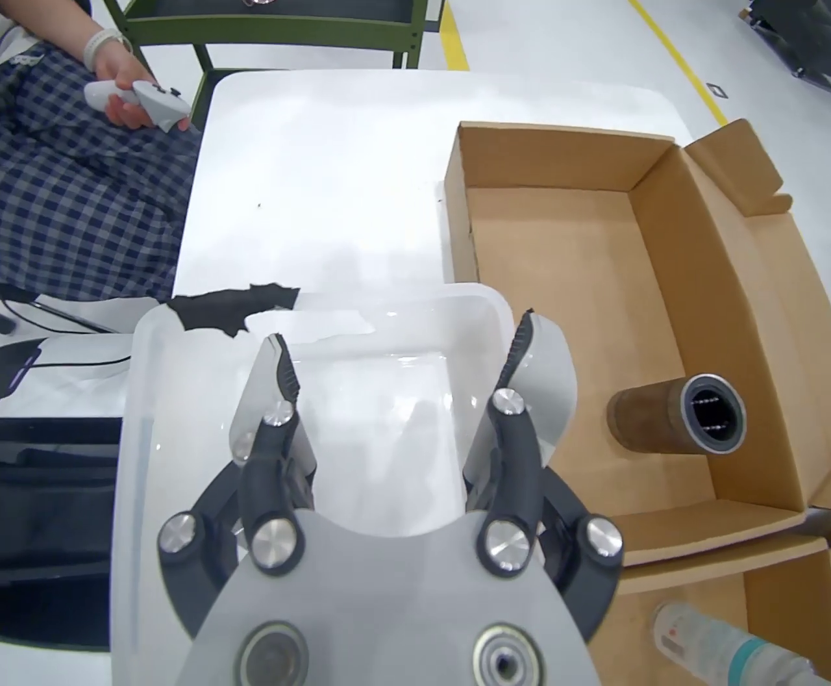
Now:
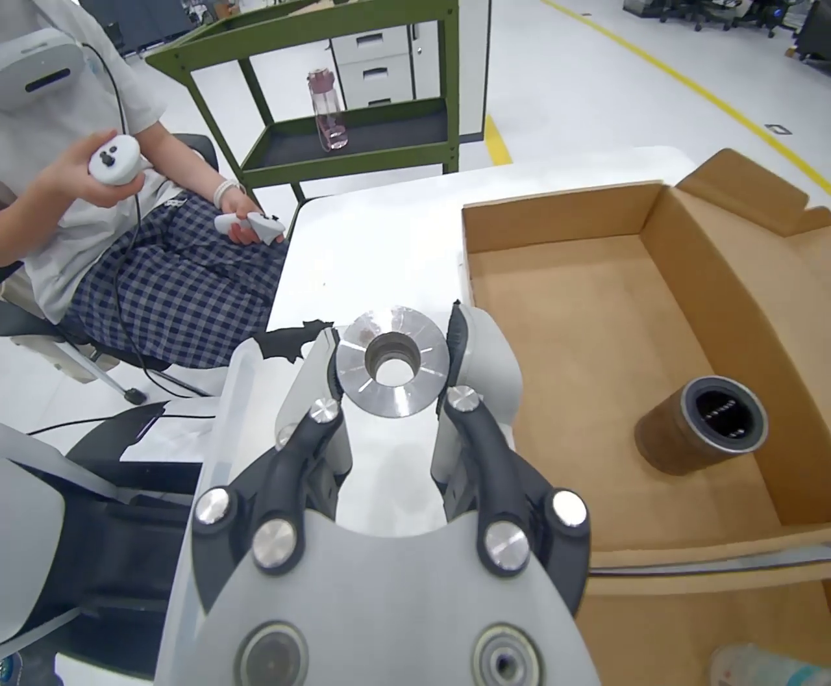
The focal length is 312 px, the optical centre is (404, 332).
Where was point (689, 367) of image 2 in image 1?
[660, 348]
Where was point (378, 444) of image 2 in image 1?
[343, 421]
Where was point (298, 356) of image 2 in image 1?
[242, 329]
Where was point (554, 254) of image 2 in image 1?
[544, 203]
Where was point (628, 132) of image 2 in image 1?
[589, 61]
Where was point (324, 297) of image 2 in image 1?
[259, 225]
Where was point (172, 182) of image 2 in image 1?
[23, 29]
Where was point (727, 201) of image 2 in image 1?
[720, 175]
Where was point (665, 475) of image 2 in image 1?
[628, 452]
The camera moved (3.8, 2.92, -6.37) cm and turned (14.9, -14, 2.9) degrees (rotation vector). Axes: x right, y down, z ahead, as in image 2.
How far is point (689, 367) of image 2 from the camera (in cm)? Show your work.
Same point in image 1: (660, 348)
Lens distortion: too large to triangulate
Estimated depth ~ 26.0 cm
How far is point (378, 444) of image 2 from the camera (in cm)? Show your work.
Same point in image 1: (343, 421)
Lens distortion: small
With the camera's turn undone = (343, 421) rotated by (-14.9, 14, -2.9) degrees = (425, 517)
Disparity in y = 517 - 444 = 73 px
Pixels from centre = 517 - 332 = 185 px
Depth = (focal length * move down - pixels from centre * move ahead) / disparity = (312 * 2.92 - 185 * (-6.37)) / 73 = (911.04 - (-1178.45)) / 73 = 2089.49 / 73 = 28.6 cm
